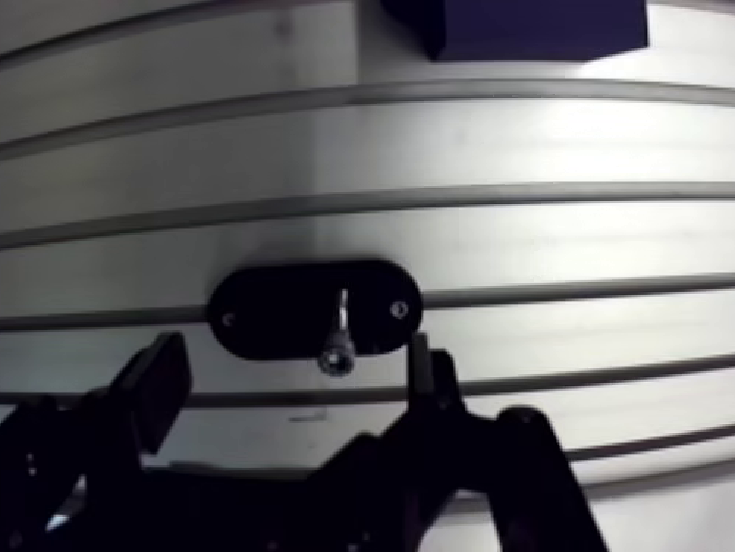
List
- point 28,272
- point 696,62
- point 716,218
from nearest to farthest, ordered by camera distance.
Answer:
1. point 696,62
2. point 716,218
3. point 28,272

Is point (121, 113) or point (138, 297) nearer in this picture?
point (121, 113)

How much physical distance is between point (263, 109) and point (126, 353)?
0.491 ft

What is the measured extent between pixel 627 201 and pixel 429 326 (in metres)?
0.118

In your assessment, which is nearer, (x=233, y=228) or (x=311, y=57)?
(x=311, y=57)

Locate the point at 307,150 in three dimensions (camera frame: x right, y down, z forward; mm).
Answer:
(-28, -58, 255)

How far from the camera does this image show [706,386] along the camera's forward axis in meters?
0.281

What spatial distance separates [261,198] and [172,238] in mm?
51

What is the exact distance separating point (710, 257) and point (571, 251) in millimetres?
83

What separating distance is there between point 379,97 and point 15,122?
0.197 meters

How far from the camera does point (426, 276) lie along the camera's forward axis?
270mm

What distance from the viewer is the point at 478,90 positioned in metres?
0.249

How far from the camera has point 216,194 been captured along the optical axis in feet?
0.860

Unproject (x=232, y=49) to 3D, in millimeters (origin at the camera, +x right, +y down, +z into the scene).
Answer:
(-64, -106, 243)

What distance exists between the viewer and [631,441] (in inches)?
11.66

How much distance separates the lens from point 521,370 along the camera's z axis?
28.1 cm

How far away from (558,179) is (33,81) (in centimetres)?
27.5

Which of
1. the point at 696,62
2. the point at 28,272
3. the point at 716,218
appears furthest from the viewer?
the point at 28,272

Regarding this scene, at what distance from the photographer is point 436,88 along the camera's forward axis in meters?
0.250

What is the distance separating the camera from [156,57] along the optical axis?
24.4 centimetres

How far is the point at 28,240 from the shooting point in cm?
27.9

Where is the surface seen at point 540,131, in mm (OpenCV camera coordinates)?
(80, -68, 248)
